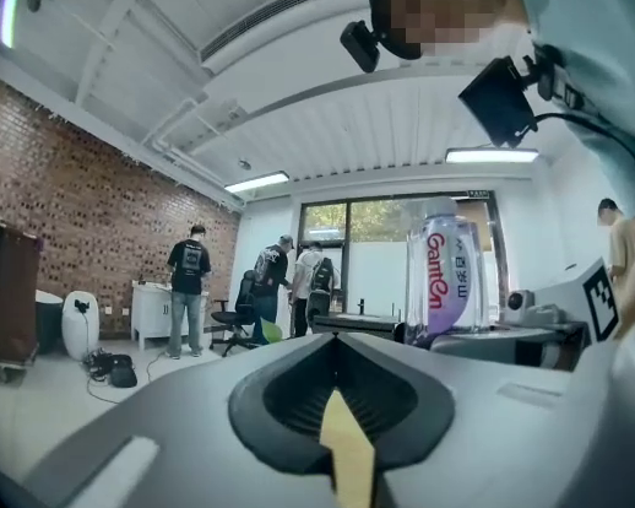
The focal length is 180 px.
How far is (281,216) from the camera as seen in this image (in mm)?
3556

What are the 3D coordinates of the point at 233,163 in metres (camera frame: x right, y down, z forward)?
(-1.459, -1.508, 2.888)

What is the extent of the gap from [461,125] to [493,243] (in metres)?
1.82

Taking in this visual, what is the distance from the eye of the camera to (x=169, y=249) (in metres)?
2.57

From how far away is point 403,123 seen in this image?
172.7 cm

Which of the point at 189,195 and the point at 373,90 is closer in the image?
the point at 373,90

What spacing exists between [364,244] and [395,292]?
92.6 cm

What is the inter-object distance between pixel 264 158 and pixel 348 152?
4.372 ft

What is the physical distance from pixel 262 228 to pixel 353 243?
5.969ft

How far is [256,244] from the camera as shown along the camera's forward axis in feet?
11.99

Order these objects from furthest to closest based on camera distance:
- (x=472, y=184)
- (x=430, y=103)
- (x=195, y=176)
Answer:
(x=195, y=176) > (x=472, y=184) > (x=430, y=103)

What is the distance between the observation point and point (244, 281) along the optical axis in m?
2.97

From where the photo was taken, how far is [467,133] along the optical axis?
1.58 m

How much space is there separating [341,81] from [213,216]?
10.108 feet

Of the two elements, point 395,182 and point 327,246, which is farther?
point 327,246

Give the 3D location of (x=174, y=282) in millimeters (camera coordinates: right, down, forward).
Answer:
(-1735, 360, 2013)

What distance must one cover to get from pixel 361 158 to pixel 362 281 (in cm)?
192.0

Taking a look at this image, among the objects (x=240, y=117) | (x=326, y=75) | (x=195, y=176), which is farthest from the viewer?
(x=195, y=176)

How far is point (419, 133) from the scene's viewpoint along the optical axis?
1.82 metres

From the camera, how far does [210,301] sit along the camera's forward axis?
10.532 ft

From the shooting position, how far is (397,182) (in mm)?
2702

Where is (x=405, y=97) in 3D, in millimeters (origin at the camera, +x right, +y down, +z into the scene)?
(847, -1591, 1398)
